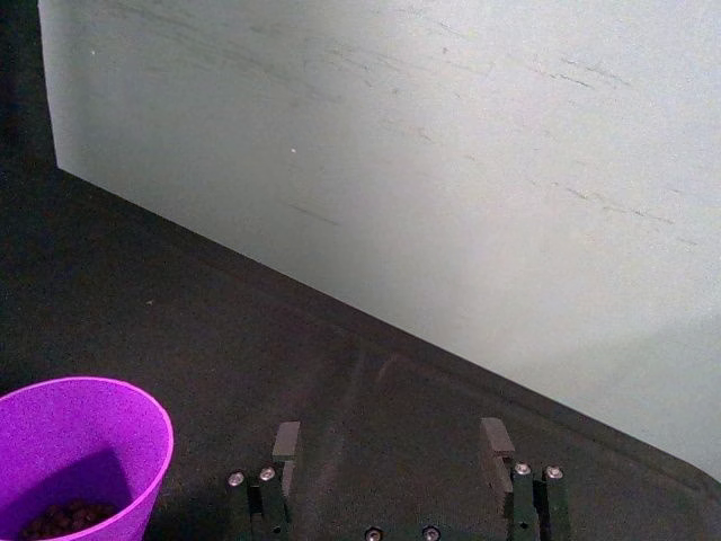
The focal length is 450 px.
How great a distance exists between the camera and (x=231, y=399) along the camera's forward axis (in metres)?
0.294

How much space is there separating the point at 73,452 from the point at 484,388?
1.002 ft

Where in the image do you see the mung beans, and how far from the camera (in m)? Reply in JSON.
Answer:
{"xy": [62, 519], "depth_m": 0.183}

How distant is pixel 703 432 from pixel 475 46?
653 millimetres

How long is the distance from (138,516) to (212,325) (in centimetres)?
21.6

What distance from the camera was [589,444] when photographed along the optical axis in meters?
0.361

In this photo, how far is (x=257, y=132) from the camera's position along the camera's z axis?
0.715 metres

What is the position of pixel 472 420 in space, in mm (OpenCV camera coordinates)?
(88, 117, 345)

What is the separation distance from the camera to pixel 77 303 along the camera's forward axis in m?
0.323

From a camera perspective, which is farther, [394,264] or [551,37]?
[394,264]

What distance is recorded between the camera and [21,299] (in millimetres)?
310

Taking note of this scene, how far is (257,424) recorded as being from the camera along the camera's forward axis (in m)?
0.283

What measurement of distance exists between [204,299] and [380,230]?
384 mm

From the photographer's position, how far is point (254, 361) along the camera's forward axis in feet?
1.083

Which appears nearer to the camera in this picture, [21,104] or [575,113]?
[575,113]

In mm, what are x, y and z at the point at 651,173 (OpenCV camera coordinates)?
(373, -125, 562)

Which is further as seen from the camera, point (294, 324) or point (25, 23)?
point (25, 23)

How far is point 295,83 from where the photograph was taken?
0.669 meters
